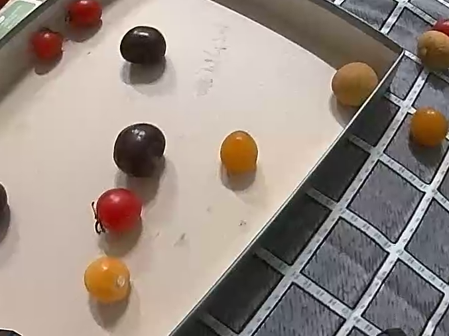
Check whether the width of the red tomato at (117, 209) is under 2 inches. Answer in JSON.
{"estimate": true}

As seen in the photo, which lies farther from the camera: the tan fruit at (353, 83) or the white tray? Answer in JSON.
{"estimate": "white tray"}

